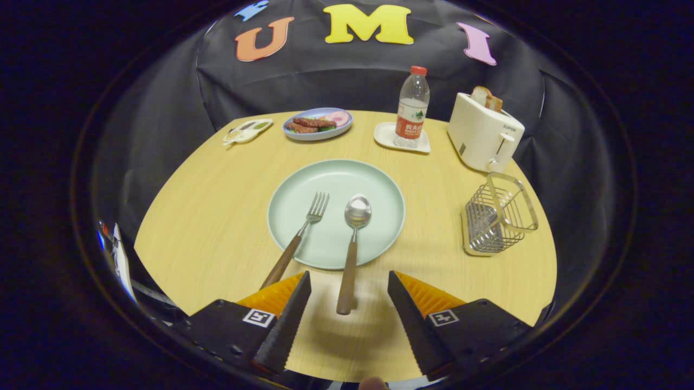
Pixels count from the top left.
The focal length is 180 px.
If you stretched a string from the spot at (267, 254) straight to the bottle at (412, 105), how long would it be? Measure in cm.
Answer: roughly 38.4 centimetres
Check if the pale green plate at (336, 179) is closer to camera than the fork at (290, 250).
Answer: no
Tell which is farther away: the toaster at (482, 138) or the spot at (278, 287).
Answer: The toaster at (482, 138), it's more distant.
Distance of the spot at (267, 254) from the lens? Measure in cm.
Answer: That's 21.4 centimetres.
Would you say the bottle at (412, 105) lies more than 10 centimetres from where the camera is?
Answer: yes
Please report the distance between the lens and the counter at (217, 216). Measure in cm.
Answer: Approximately 25.4 centimetres.
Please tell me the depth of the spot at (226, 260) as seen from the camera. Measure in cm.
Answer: Estimated at 19.9 centimetres.
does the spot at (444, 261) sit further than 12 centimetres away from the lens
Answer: yes
